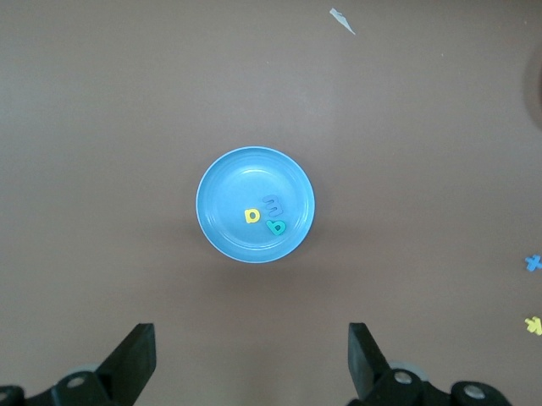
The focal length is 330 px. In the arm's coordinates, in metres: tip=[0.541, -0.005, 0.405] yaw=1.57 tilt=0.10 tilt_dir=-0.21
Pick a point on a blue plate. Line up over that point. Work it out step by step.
Blue plate: pixel (255, 198)
Going straight down, the gripper lands at: (272, 200)
Error right in the picture ≈ -0.029 m
Error up in the picture ≈ 0.003 m
Picture right, in the arm's axes = (cos(yaw), sin(yaw)) = (cos(1.57), sin(1.57)) = (0.001, 1.000)
Picture up, in the arm's axes = (-sin(yaw), cos(yaw)) = (-1.000, 0.001)
Move = error right × picture right + error up × picture up = -0.029 × (0.001, 1.000) + 0.003 × (-1.000, 0.001) = (-0.003, -0.029) m
New position = tip + move = (0.541, -0.005) + (-0.003, -0.029) = (0.538, -0.034) m
Length of the move = √((-0.003)² + (-0.029)²) = 0.029 m
Already lined up (within 0.02 m)? 0.029 ≥ 0.02, so no
